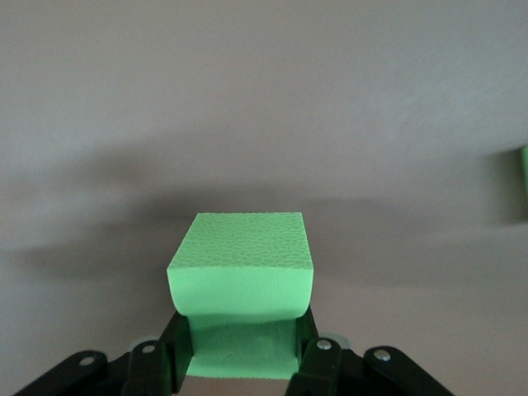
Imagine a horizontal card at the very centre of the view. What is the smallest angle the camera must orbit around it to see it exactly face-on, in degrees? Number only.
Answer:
12
